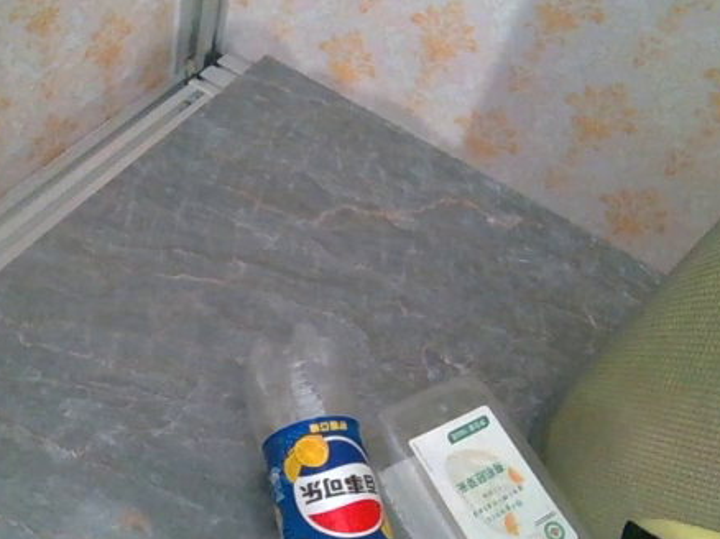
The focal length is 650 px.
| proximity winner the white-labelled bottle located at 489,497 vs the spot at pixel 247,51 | white-labelled bottle located at 489,497 |
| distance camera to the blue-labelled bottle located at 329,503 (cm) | 31.2 |
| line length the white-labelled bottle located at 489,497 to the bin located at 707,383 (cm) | 12.2 |
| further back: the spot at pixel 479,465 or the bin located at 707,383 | spot at pixel 479,465 |
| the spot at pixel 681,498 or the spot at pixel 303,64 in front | spot at pixel 681,498 |
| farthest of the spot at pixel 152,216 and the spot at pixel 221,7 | spot at pixel 221,7 |
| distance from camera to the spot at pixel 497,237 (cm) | 56.7 |
